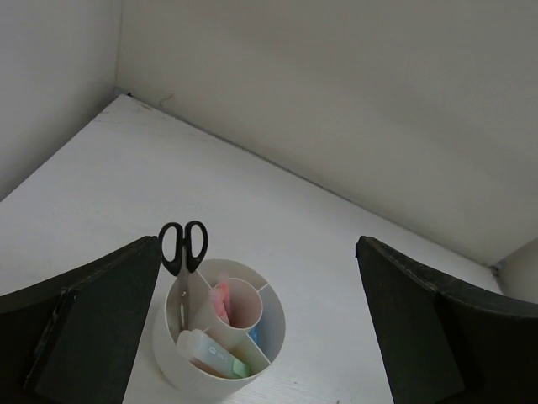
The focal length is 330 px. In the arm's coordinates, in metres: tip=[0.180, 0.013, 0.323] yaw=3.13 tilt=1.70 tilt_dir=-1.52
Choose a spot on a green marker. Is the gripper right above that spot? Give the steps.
Green marker: pixel (239, 368)
Where the gripper would land: below the image
Error right in the image ≈ 0.087 m
Error up in the image ≈ 0.045 m
Image right, in the arm's axes = (cos(yaw), sin(yaw)) = (cos(3.13), sin(3.13)) = (-1.000, 0.012)
Image up, in the arm's axes = (-sin(yaw), cos(yaw)) = (-0.012, -1.000)
Move = error right × image right + error up × image up = 0.087 × (-1.000, 0.012) + 0.045 × (-0.012, -1.000) = (-0.088, -0.044) m
Goal = tip + move = (0.180, 0.013) + (-0.088, -0.044) = (0.092, -0.031) m
Distance to move = √((-0.088)² + (-0.044)²) = 0.098 m
Lined up (within 0.02 m)? 0.098 ≥ 0.02, so no
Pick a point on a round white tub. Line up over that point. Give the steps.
Round white tub: pixel (220, 337)
Where the gripper would land: below the image
Error right in the image ≈ 0.056 m
Error up in the image ≈ 0.064 m
Image right, in the arm's axes = (cos(yaw), sin(yaw)) = (cos(3.13), sin(3.13)) = (-1.000, 0.012)
Image up, in the arm's axes = (-sin(yaw), cos(yaw)) = (-0.012, -1.000)
Move = error right × image right + error up × image up = 0.056 × (-1.000, 0.012) + 0.064 × (-0.012, -1.000) = (-0.057, -0.063) m
Goal = tip + move = (0.180, 0.013) + (-0.057, -0.063) = (0.123, -0.050) m
Distance to move = √((-0.057)² + (-0.063)²) = 0.085 m
Lined up already (within 0.02 m)? 0.085 ≥ 0.02, so no
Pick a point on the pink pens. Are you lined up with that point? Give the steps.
Pink pens: pixel (221, 296)
Where the gripper would land: below the image
Error right in the image ≈ 0.044 m
Error up in the image ≈ 0.097 m
Image right, in the arm's axes = (cos(yaw), sin(yaw)) = (cos(3.13), sin(3.13)) = (-1.000, 0.012)
Image up, in the arm's axes = (-sin(yaw), cos(yaw)) = (-0.012, -1.000)
Move = error right × image right + error up × image up = 0.044 × (-1.000, 0.012) + 0.097 × (-0.012, -1.000) = (-0.045, -0.096) m
Goal = tip + move = (0.180, 0.013) + (-0.045, -0.096) = (0.135, -0.083) m
Distance to move = √((-0.045)² + (-0.096)²) = 0.106 m
Lined up (within 0.02 m)? 0.106 ≥ 0.02, so no
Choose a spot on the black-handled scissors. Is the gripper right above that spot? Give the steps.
Black-handled scissors: pixel (183, 247)
Where the gripper would land: below the image
Error right in the image ≈ -0.007 m
Error up in the image ≈ 0.149 m
Image right, in the arm's axes = (cos(yaw), sin(yaw)) = (cos(3.13), sin(3.13)) = (-1.000, 0.012)
Image up, in the arm's axes = (-sin(yaw), cos(yaw)) = (-0.012, -1.000)
Move = error right × image right + error up × image up = -0.007 × (-1.000, 0.012) + 0.149 × (-0.012, -1.000) = (0.005, -0.149) m
Goal = tip + move = (0.180, 0.013) + (0.005, -0.149) = (0.185, -0.136) m
Distance to move = √(0.005² + (-0.149)²) = 0.149 m
Lined up (within 0.02 m)? 0.149 ≥ 0.02, so no
